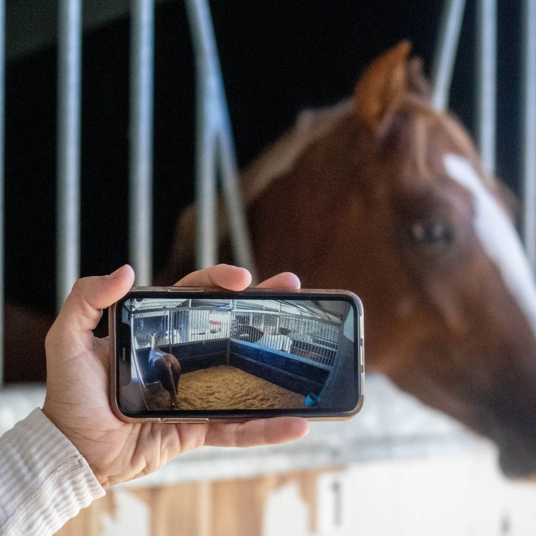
how wide would u say the smartphone is
Measure in centimetres. Reply in plain English.
Looks like 7.3 centimetres.
Whats the length of the smartphone
Measure in centimetres. Reply in plain English.
Roughly 14.7 centimetres at its longest.
I want to know how far the smartphone is from the camera. Measure in centimetres. Reply in plain English.
36.7 centimetres from the camera.
